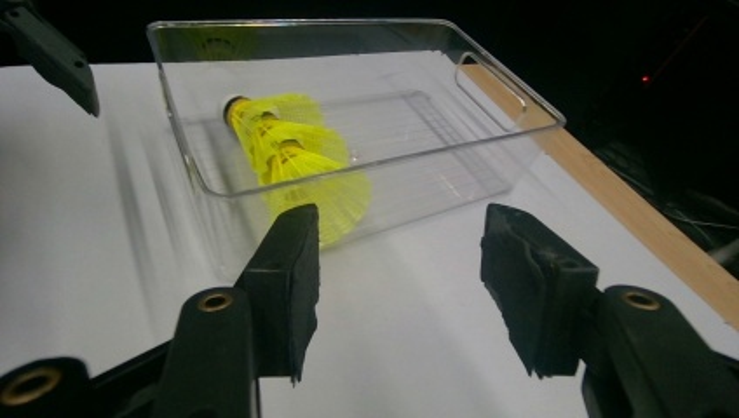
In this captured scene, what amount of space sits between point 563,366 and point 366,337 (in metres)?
0.15

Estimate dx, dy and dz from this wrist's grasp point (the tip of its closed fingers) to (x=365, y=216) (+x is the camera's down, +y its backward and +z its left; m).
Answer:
(-0.004, -0.134, 0.011)

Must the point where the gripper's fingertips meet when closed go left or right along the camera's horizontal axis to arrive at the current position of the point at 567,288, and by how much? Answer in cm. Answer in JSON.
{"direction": "right", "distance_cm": 2.8}

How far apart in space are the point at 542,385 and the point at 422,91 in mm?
303

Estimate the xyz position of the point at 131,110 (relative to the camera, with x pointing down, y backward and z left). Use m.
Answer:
(-0.077, -0.288, 0.181)

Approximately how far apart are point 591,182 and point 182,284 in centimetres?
38.7

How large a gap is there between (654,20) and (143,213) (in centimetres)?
147.4

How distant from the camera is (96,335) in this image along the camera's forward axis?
0.18 metres

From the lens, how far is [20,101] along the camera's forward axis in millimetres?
267

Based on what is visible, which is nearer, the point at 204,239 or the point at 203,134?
the point at 204,239

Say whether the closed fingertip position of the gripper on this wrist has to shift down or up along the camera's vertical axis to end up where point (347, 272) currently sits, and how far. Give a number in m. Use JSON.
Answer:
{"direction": "down", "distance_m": 0.031}

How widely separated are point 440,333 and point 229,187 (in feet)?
0.56

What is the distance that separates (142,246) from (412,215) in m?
0.17

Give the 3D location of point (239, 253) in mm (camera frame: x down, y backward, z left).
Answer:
(23, -205, 70)

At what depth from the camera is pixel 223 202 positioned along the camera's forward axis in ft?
0.53

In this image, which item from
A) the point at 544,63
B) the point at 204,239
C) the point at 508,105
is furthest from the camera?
the point at 544,63

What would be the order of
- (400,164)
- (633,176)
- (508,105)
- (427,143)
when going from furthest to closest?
(633,176) → (508,105) → (427,143) → (400,164)

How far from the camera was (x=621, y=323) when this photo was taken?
6.0cm

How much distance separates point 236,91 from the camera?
33.2 cm

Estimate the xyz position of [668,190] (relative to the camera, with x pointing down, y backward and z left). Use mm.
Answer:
(-79, -1515, -1214)

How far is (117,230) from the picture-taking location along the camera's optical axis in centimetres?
22.2

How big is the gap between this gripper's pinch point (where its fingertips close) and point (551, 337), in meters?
0.05

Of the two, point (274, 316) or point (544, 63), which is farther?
point (544, 63)

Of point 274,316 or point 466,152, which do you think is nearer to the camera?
point 274,316

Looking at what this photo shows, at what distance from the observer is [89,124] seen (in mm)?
269

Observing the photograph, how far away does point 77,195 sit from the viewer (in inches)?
9.06

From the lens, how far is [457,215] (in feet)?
0.98
